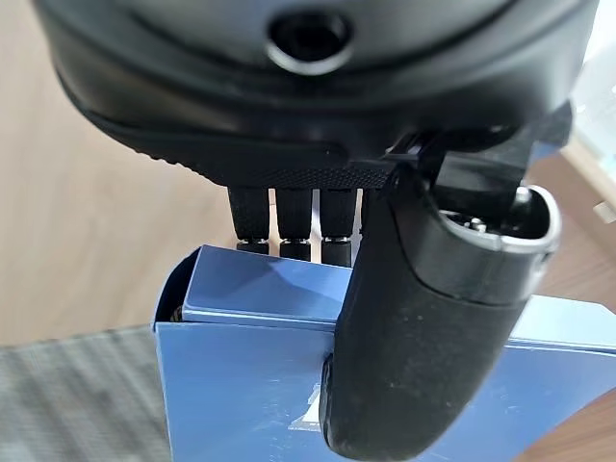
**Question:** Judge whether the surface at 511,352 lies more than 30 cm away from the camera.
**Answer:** Nope.

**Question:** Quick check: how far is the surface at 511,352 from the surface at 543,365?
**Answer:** 2.6 cm.

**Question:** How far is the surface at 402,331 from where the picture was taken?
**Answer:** 6.5 cm.

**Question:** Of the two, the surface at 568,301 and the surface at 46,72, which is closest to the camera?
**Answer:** The surface at 568,301.

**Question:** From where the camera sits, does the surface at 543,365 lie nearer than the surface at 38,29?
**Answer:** Yep.

